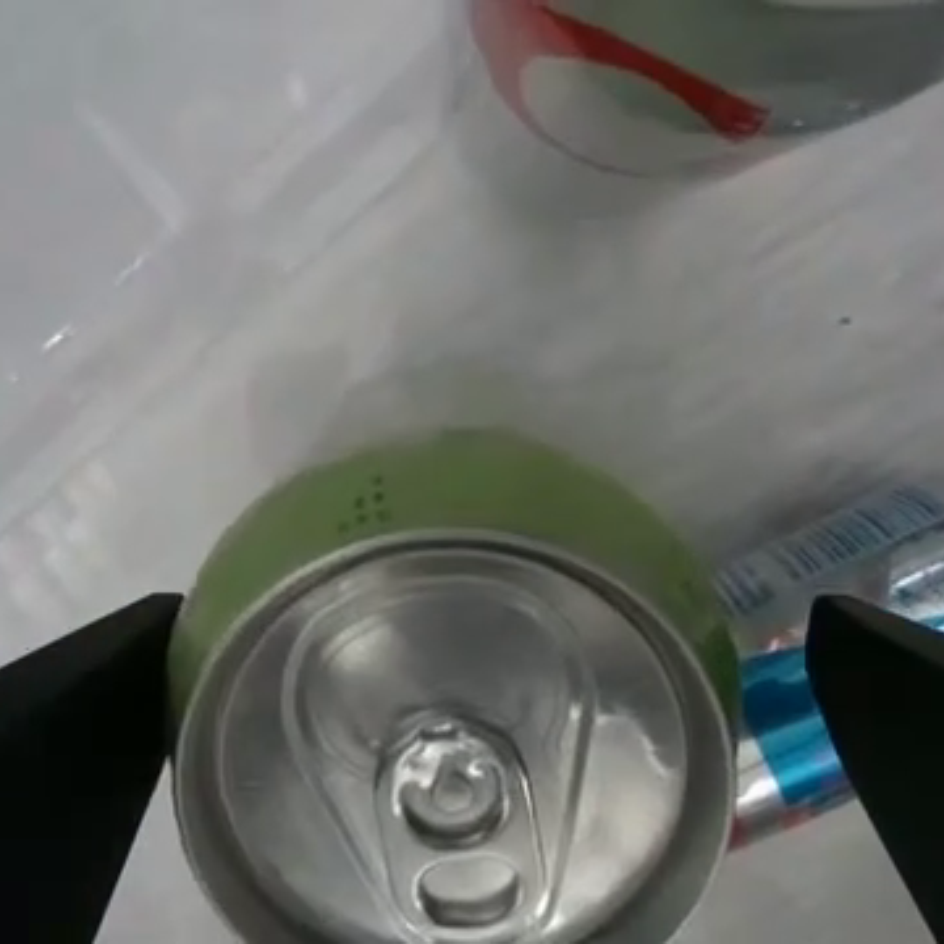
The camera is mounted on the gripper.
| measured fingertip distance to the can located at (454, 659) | 2.8 cm |
